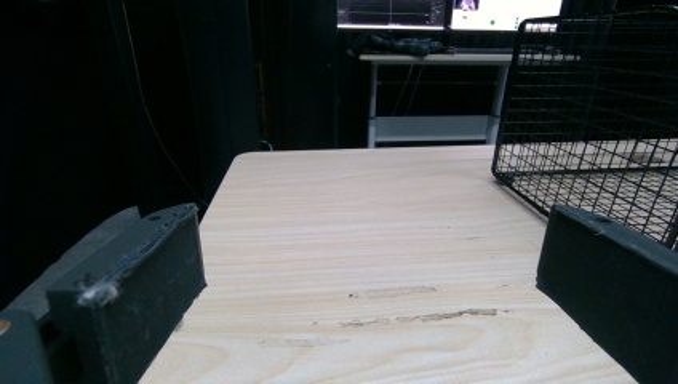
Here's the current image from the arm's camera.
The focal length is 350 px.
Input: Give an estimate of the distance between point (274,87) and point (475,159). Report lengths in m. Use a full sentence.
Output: A string stretched from point (274,87) to point (475,159) would measure 1.25 metres.
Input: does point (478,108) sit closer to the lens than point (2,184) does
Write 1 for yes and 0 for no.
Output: 0
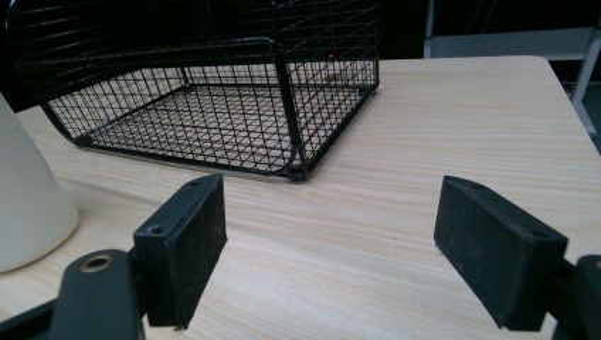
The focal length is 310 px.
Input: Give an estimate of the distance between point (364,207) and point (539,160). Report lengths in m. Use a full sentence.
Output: A string stretched from point (364,207) to point (539,160) would measure 0.13 metres.
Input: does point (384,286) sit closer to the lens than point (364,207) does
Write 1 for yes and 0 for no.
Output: 1
